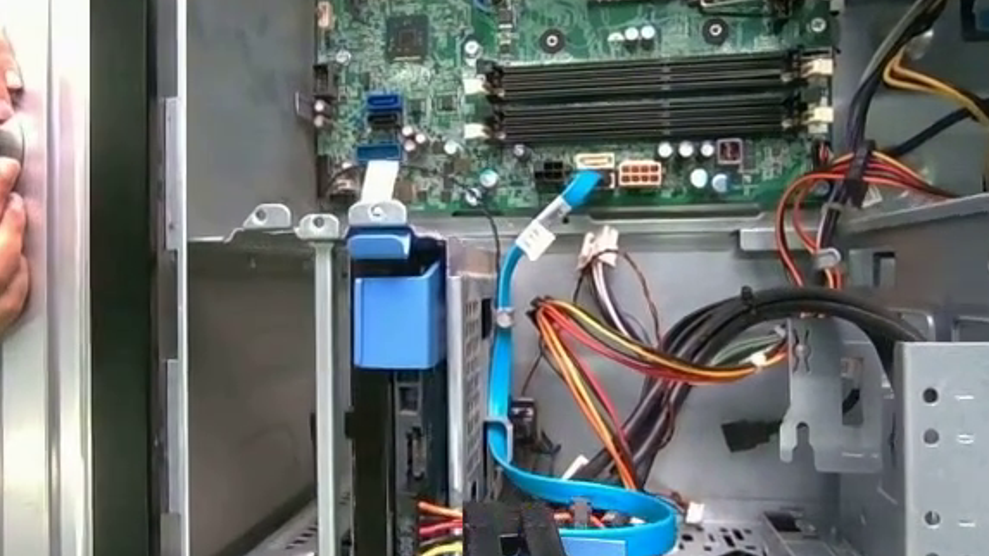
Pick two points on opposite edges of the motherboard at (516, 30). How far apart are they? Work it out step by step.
True size ~ 24.3 cm
Endpoints: (318, 30), (832, 30)
Size in pixels = 832 - 318 = 514 px
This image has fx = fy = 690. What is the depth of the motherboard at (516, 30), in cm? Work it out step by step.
Distance from the camera = focal length * true size / size in pixels = 690 * 24.3 / 514 = 32.6 cm
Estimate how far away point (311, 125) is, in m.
0.35
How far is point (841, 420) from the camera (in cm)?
26.3
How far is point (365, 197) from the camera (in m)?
0.28
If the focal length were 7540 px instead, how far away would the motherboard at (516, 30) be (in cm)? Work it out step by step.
Distance from the camera = focal length * true size / size in pixels = 7540 * 24.3 / 514 = 356.5 cm
